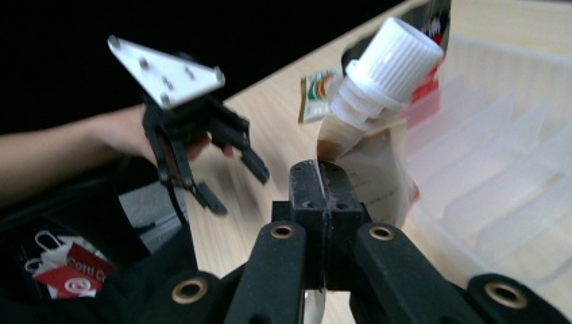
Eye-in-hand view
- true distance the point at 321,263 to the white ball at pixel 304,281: white ball not found
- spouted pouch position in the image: 374,168
